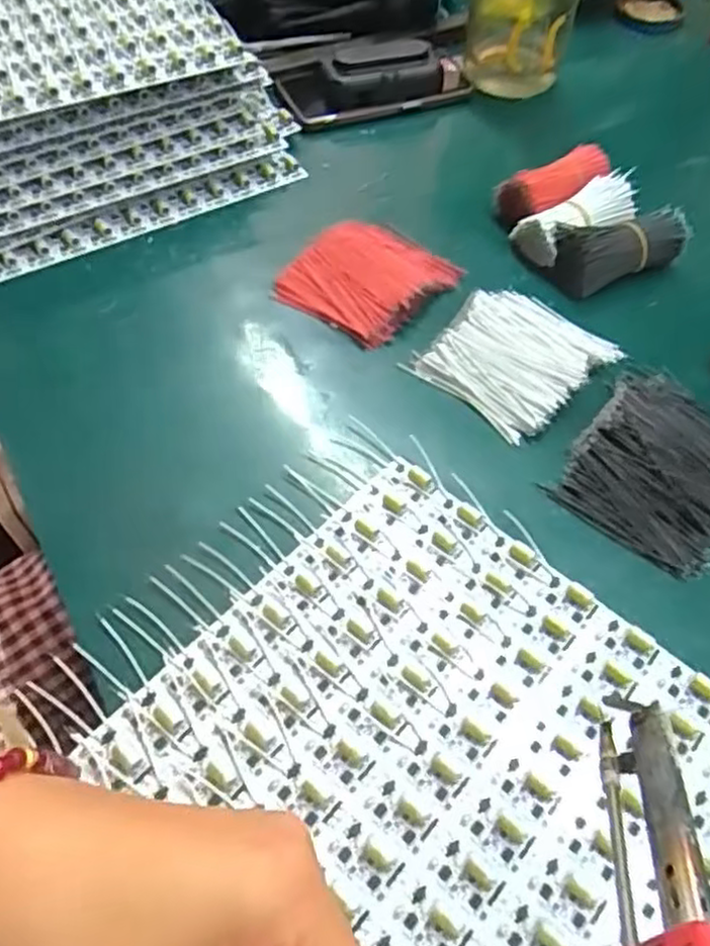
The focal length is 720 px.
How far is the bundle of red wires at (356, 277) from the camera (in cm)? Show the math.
Edge pixels: (273, 291), (463, 271)
Physical span ~ 13.1 cm
Apparent span = sqrt((463 - 273)**2 + (291 - 271)**2) = 191 px
Distance = focal length * physical span / apparent span = 720 * 13.1 / 191 = 49.4 cm
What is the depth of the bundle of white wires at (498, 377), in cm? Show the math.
Edge pixels: (401, 367), (624, 354)
Physical span ~ 14.1 cm
Apparent span = sqrt((624 - 401)**2 + (367 - 354)**2) = 223 px
Distance = focal length * physical span / apparent span = 720 * 14.1 / 223 = 45.5 cm
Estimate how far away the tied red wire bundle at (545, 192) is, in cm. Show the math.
Edge pixels: (495, 212), (605, 153)
Physical span ~ 9.4 cm
Apparent span = sqrt((605 - 495)**2 + (212 - 153)**2) = 125 px
Distance = focal length * physical span / apparent span = 720 * 9.4 / 125 = 54.1 cm
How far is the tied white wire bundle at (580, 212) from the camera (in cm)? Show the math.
Edge pixels: (511, 242), (633, 171)
Physical span ~ 10.1 cm
Apparent span = sqrt((633 - 511)**2 + (242 - 171)**2) = 141 px
Distance = focal length * physical span / apparent span = 720 * 10.1 / 141 = 51.6 cm
